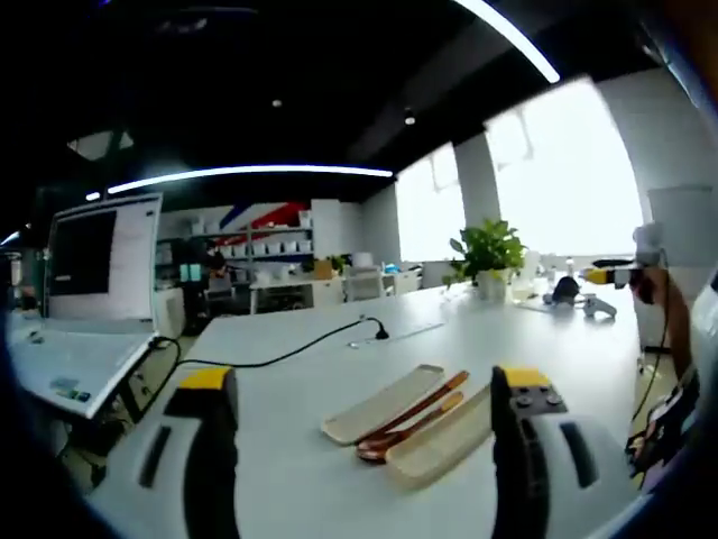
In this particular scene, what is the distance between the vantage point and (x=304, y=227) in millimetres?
5020

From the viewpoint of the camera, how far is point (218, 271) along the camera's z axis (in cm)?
387.6

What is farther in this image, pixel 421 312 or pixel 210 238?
pixel 210 238

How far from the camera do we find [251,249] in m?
4.507

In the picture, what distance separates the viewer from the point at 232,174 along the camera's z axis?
388.5cm

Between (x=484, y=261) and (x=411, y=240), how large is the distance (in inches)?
131.51

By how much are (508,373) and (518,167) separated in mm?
2973

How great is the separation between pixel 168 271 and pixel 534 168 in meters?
5.850

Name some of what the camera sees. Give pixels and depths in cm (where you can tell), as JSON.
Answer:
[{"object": "laptop", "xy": [95, 264]}, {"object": "white table", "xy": [471, 337], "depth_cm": 53.2}, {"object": "black cable", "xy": [283, 358]}, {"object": "cutlery case", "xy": [440, 453], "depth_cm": 18.3}, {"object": "plant", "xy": [488, 256], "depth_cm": 95.8}]

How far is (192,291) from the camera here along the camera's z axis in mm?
3166

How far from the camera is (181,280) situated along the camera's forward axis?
9.155 ft

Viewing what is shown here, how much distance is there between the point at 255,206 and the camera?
4709 millimetres

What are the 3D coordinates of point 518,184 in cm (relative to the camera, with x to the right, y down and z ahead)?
(180.5, -96.2, 222.2)

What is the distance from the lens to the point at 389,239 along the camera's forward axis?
490.0cm

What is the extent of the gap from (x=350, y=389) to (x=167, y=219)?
18.323 feet

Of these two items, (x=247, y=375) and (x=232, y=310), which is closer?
(x=247, y=375)

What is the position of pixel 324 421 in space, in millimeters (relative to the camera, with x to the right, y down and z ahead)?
(-55, 208, 261)

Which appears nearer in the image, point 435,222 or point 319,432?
point 319,432
